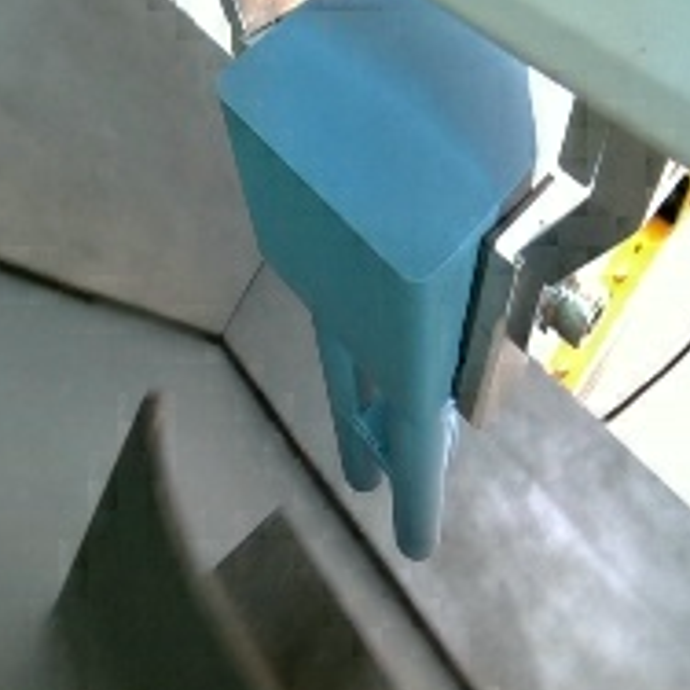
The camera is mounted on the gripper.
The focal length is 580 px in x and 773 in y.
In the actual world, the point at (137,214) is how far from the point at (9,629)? 0.292 metres
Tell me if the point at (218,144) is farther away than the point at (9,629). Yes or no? yes
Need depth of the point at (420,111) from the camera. 0.126 metres
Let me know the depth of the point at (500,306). 0.120 metres
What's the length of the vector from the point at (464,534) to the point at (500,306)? 0.301 metres
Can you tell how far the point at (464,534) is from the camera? 0.397 metres
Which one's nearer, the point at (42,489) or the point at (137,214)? the point at (42,489)
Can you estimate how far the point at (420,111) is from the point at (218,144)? 0.419 metres
